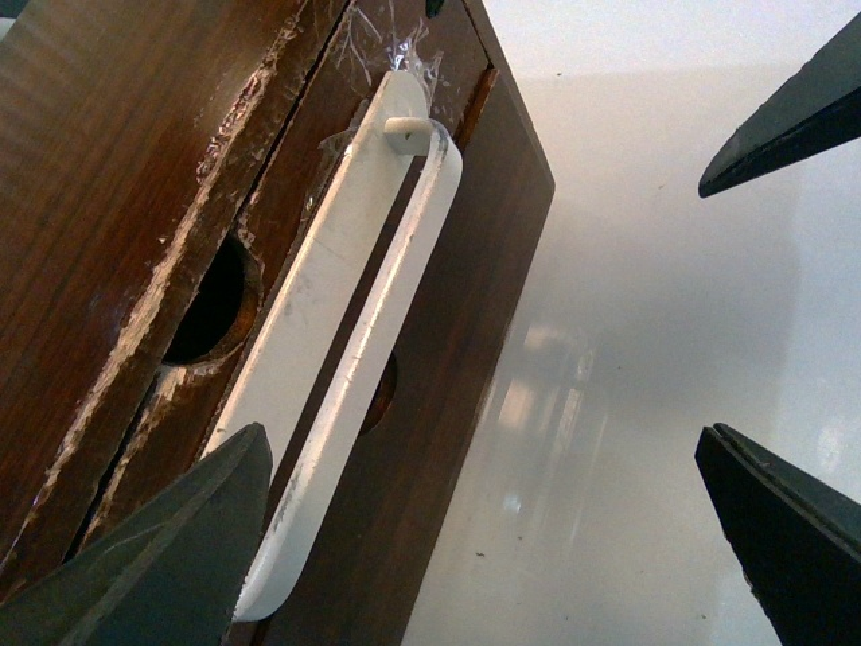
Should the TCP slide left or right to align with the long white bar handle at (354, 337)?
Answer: From what I can see, left.
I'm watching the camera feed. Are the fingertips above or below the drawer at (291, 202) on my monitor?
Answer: The fingertips appear below the drawer at (291, 202) in the picture.
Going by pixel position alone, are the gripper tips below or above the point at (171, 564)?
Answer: In the image, the gripper tips are above the point at (171, 564).
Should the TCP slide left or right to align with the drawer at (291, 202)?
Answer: From what I can see, left.
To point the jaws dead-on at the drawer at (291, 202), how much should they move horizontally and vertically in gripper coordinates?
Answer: Go 5.2 cm to the left and 2.0 cm up.
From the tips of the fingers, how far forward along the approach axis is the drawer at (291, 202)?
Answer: 8.7 cm from the fingertips.
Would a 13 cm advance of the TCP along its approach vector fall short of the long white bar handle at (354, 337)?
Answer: no
